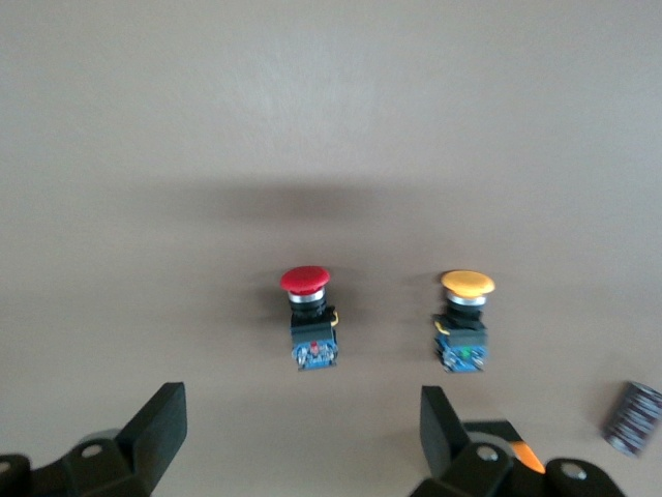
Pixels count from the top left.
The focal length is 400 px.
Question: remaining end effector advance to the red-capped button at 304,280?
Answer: 14.8 cm

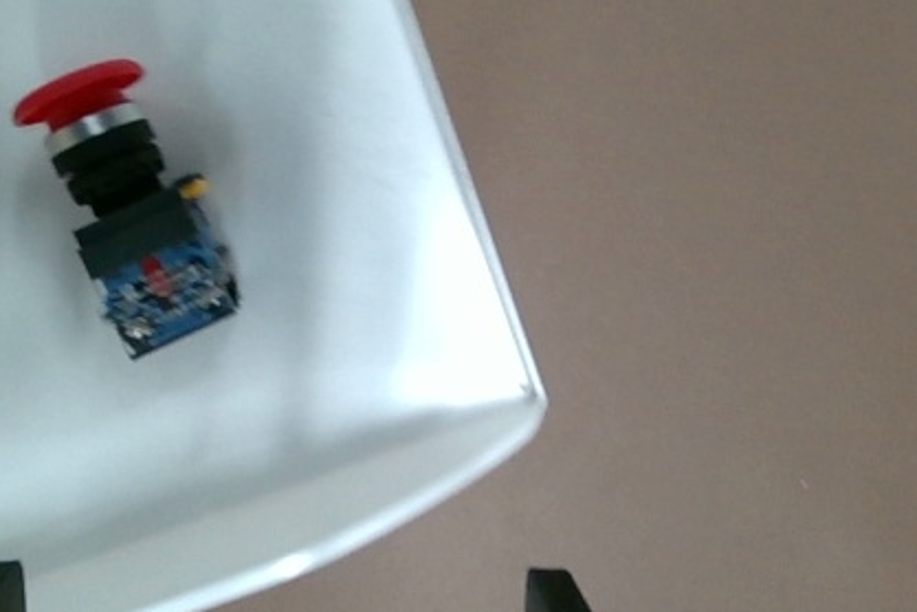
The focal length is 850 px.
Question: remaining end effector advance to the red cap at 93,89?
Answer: 10.2 cm

